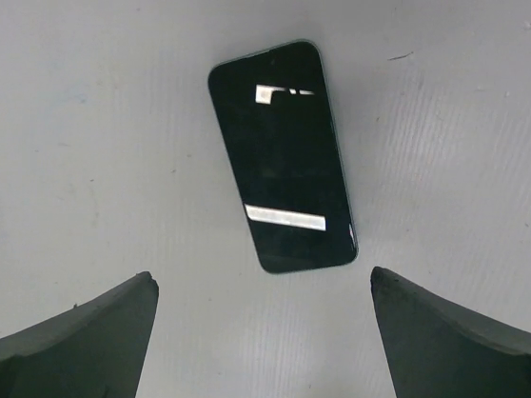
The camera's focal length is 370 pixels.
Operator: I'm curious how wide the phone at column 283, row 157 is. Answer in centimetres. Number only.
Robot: 6.8
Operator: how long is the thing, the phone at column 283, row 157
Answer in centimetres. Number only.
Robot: 14.0
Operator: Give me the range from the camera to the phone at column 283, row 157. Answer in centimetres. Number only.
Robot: 23.3
